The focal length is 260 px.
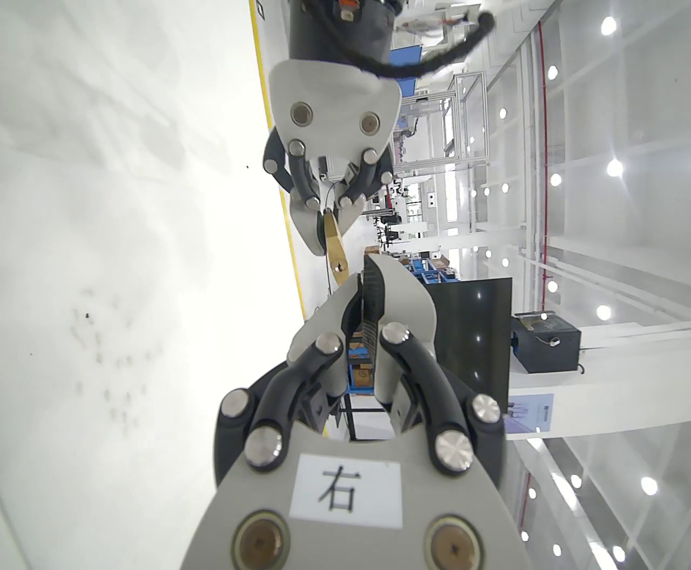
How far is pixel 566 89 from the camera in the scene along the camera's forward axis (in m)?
3.921

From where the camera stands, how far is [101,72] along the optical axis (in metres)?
0.190

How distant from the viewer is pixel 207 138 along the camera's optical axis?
313 millimetres

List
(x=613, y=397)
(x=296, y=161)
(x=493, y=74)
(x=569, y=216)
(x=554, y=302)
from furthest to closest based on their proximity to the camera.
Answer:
(x=493, y=74), (x=554, y=302), (x=569, y=216), (x=613, y=397), (x=296, y=161)

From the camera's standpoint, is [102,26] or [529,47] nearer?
[102,26]

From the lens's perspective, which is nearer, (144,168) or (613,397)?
(144,168)

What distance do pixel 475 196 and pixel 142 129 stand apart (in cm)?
717.6

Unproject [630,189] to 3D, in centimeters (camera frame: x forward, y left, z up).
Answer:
(302.8, -355.4, 107.8)

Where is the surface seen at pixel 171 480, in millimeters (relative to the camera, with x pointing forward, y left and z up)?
(235, 173, -200)

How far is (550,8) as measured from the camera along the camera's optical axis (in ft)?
12.829

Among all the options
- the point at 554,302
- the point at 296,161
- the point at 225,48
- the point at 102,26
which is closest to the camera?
the point at 296,161

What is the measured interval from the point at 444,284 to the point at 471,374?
737mm

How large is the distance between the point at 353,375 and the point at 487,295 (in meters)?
1.615

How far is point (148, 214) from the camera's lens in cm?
23.4

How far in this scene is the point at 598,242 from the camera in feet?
11.689

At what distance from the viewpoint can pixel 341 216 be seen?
0.189 m

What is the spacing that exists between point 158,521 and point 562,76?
6299mm

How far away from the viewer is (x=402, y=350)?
0.267ft

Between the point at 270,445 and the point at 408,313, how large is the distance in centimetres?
6.2

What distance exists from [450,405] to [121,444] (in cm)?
26.9

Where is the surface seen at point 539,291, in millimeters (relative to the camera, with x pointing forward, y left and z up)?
(4776, -3576, -312)

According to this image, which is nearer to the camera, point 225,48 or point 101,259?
point 101,259

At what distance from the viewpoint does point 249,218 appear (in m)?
0.395
